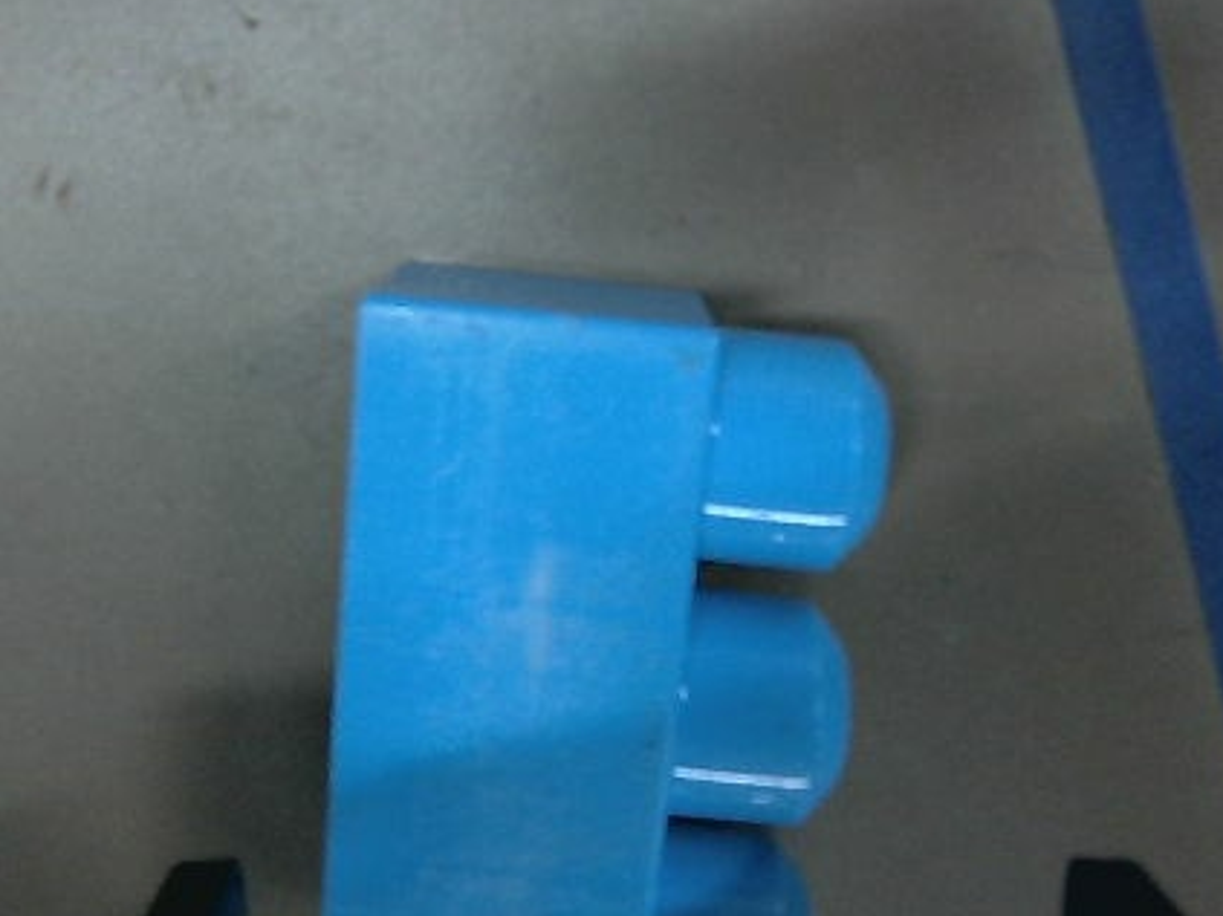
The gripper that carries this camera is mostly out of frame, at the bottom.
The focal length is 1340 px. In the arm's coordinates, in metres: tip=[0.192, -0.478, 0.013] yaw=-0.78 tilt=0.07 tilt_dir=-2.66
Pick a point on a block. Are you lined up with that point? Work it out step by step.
Block: pixel (524, 715)
Where the gripper would land: (663, 879)
Gap right in the image ≈ -0.015 m
Gap up in the image ≈ 0.024 m
Image right, in the arm's axes = (cos(yaw), sin(yaw)) = (cos(-0.78), sin(-0.78)) = (0.711, -0.703)
Image up, in the arm's axes = (-sin(yaw), cos(yaw)) = (0.703, 0.711)
Move = gap right × image right + gap up × image up = -0.015 × (0.711, -0.703) + 0.024 × (0.703, 0.711) = (0.006, 0.028) m
Goal = tip + move = (0.192, -0.478) + (0.006, 0.028) = (0.198, -0.450) m
Length of the move = √(0.006² + 0.028²) = 0.029 m
Lined up (within 0.02 m)? 0.029 ≥ 0.02, so no
